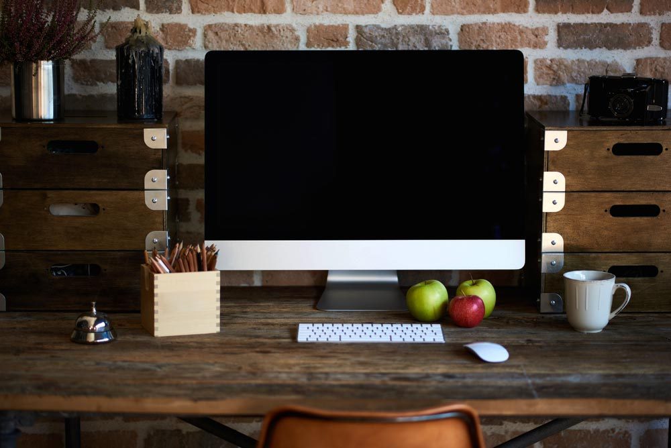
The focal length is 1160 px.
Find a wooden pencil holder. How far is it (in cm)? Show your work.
Pixel: (180, 302)
Opposite edges: (140, 302), (219, 303)
Apparent size = √((219 - 140)² + (303 - 302)²) = 79 px
Actual size ≈ 14.7 cm
Depth = focal length × actual size / apparent size = 1160 × 14.7 / 79 = 215.8 cm
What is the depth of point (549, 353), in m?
2.078
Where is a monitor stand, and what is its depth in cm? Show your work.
Pixel: (362, 292)
Opposite edges: (321, 294), (401, 292)
Apparent size = √((401 - 321)² + (294 - 292)²) = 80 px
Actual size ≈ 16.6 cm
Depth = focal length × actual size / apparent size = 1160 × 16.6 / 80 = 240.7 cm
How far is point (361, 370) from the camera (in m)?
2.003
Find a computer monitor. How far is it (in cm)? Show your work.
Pixel: (366, 165)
Opposite edges: (207, 165), (521, 165)
Apparent size = 521 - 207 = 314 px
Actual size ≈ 62.9 cm
Depth = focal length × actual size / apparent size = 1160 × 62.9 / 314 = 232.4 cm
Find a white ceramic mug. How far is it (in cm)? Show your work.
Pixel: (591, 299)
Opposite edges: (579, 330), (601, 271)
Apparent size = √((601 - 579)² + (330 - 271)²) = 63 px
Actual size ≈ 12.0 cm
Depth = focal length × actual size / apparent size = 1160 × 12.0 / 63 = 221.0 cm
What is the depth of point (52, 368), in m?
2.006
